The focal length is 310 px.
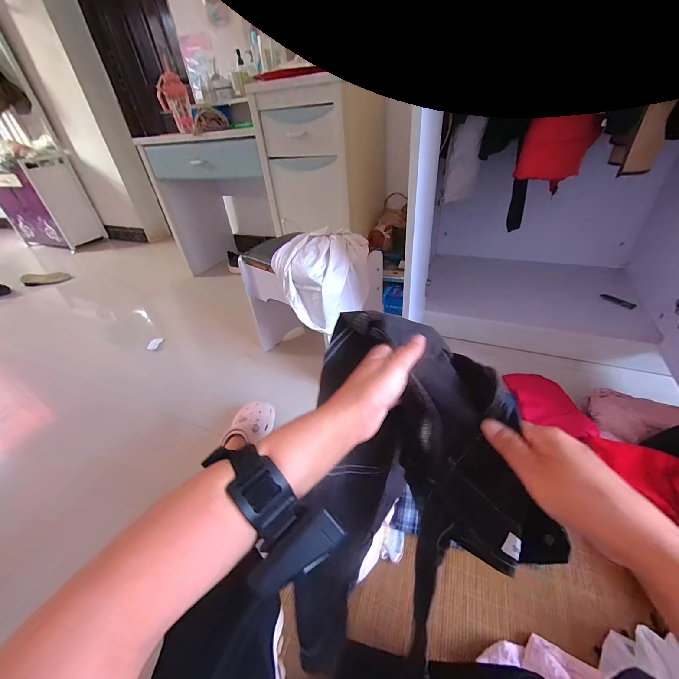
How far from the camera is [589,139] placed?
0.836 meters

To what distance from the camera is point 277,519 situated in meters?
0.229

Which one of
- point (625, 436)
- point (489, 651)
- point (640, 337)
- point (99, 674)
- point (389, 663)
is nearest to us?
point (99, 674)

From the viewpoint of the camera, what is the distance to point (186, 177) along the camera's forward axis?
4.651ft

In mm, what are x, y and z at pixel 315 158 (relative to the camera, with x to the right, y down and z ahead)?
(-89, -658, 1126)

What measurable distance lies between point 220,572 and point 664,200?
1.507 metres

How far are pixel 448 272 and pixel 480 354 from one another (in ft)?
1.334

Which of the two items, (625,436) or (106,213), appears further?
(106,213)

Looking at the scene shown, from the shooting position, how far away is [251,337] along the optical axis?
1.120 meters

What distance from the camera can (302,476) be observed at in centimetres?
24.3

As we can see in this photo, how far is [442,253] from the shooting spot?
1431 mm

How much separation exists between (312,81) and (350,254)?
61.3 cm

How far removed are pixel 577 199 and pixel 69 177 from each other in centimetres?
265.8

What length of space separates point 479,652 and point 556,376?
39.64 inches

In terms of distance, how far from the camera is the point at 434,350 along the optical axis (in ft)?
1.030

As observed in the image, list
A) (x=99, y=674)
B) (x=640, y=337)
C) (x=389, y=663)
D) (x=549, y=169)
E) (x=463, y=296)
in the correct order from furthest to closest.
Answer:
(x=463, y=296), (x=640, y=337), (x=549, y=169), (x=389, y=663), (x=99, y=674)

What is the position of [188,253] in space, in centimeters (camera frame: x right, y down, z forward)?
(-78.8, -44.7, 161.2)

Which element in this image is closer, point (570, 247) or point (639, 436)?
point (639, 436)

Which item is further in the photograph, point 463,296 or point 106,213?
point 106,213

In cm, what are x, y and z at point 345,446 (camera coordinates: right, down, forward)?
(0.5, 9.1, 26.3)

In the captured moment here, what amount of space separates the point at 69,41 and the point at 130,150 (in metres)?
0.501

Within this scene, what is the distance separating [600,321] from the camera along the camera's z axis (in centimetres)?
109.4

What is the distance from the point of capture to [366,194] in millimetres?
1252
